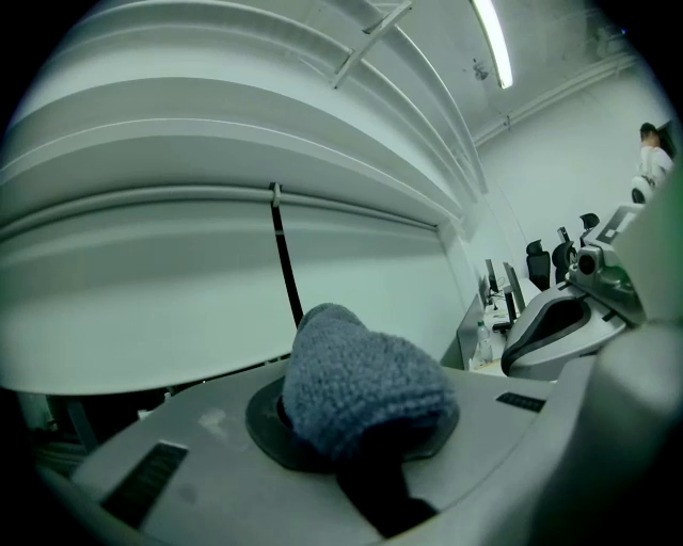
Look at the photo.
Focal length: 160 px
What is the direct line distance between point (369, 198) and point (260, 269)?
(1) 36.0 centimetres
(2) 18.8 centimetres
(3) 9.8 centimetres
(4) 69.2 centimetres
4
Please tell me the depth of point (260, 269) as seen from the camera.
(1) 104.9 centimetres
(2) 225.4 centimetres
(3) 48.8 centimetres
3
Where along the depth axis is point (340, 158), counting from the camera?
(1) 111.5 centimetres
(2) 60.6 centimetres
2
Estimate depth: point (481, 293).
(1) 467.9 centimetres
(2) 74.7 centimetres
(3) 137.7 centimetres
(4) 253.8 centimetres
3
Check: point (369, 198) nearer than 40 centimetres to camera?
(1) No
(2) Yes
1
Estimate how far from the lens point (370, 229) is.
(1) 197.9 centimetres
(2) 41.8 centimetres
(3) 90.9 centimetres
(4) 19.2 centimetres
3
